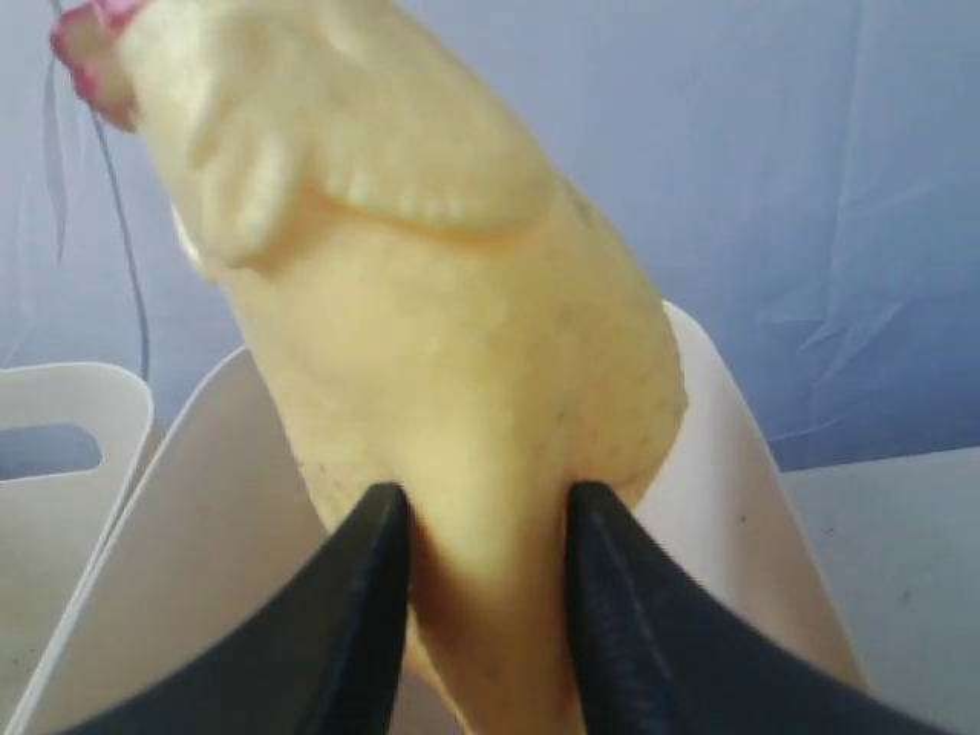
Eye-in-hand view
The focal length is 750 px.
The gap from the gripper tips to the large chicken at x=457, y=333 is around 4 cm.
